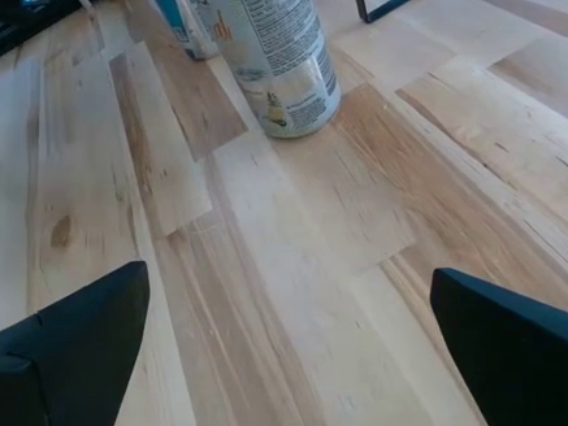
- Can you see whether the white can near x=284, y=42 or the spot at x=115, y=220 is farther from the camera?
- The spot at x=115, y=220 is further.
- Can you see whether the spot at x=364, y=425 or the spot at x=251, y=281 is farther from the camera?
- The spot at x=251, y=281 is further.
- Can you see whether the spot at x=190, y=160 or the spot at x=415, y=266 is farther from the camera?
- The spot at x=190, y=160 is further.
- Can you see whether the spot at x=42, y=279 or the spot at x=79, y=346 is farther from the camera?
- The spot at x=42, y=279 is further.
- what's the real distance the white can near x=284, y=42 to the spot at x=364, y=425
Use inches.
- Somewhere around 7.1 in.
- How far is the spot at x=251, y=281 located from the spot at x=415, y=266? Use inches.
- ~3.1 in
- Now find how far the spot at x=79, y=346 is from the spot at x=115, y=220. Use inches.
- Just about 9.2 in.
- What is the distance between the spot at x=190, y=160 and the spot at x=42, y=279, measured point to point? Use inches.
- They're about 5.0 in apart.
